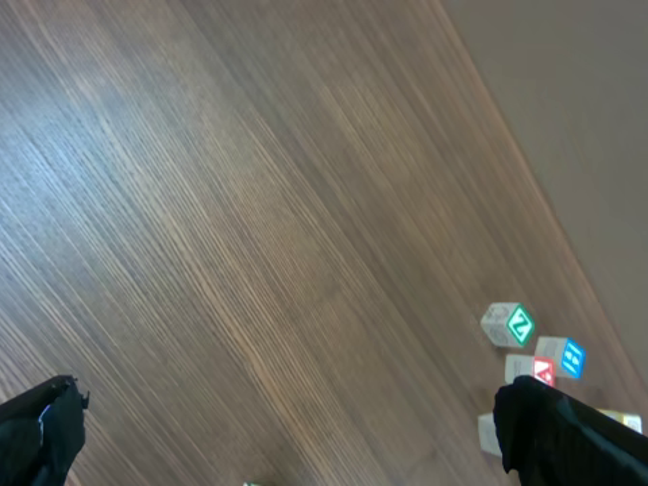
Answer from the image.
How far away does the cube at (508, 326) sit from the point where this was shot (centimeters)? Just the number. 39.0
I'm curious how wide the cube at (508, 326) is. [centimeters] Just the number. 4.6
